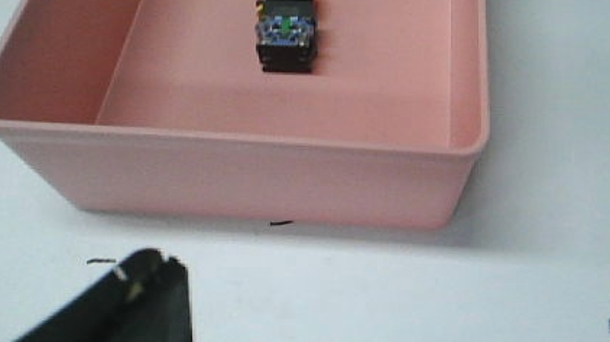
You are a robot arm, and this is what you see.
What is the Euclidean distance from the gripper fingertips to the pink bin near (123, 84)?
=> Approximately 383 mm.
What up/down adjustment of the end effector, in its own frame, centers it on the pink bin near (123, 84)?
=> Down: 80 mm.
